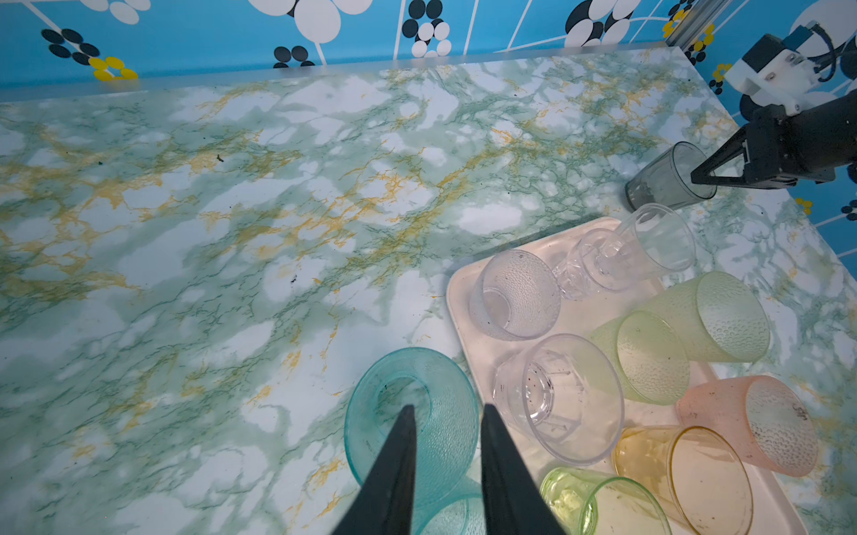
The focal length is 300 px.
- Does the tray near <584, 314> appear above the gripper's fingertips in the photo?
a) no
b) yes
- b
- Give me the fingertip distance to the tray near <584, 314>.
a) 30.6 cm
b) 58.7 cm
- a
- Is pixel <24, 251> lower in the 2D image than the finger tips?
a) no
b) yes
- a
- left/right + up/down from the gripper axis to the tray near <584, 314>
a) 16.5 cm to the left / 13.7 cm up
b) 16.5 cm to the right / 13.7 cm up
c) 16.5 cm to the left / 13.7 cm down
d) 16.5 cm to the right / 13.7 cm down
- d
